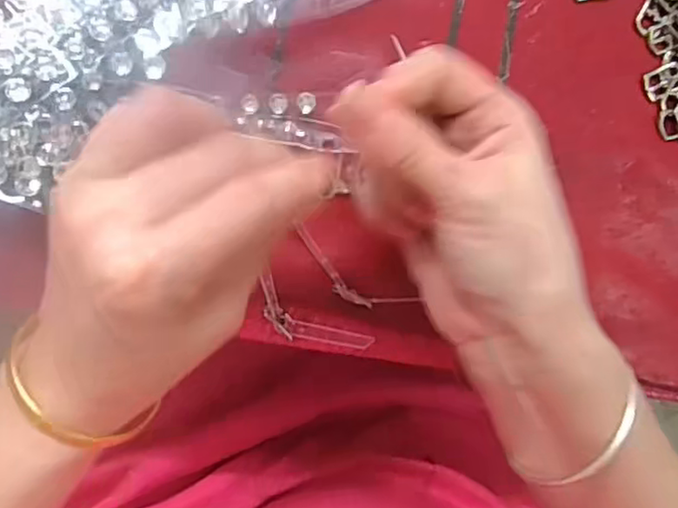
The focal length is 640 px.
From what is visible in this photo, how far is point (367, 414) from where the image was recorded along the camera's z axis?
0.423 m

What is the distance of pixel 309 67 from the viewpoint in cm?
27.4

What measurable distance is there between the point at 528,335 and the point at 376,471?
0.218 metres

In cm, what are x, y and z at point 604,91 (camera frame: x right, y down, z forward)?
(12.5, -7.7, 29.5)

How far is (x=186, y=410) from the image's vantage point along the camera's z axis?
1.398 feet

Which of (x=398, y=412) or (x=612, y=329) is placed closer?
(x=612, y=329)

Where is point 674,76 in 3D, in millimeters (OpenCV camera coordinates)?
(158, -84, 295)

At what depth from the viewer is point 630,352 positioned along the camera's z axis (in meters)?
0.319

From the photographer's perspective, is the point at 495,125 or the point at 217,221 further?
the point at 495,125

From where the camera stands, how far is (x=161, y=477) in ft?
1.354

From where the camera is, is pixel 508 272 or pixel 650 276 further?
pixel 650 276

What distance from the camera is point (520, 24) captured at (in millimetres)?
285

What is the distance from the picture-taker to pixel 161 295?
0.569 ft

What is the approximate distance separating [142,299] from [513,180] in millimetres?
115

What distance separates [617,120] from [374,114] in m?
0.162

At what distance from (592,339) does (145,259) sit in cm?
14.5

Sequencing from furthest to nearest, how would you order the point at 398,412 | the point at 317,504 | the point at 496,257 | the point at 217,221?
1. the point at 398,412
2. the point at 317,504
3. the point at 496,257
4. the point at 217,221

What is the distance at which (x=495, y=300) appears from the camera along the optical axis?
8.06 inches

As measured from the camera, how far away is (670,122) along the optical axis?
29.8 centimetres

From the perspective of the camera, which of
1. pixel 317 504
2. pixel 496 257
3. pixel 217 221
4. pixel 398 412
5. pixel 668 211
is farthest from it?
pixel 398 412

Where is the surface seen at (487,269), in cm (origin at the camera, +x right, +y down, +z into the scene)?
(4.6, 0.4, 20.0)

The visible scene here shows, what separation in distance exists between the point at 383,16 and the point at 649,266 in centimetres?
17.5

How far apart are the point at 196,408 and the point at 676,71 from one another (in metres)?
0.339
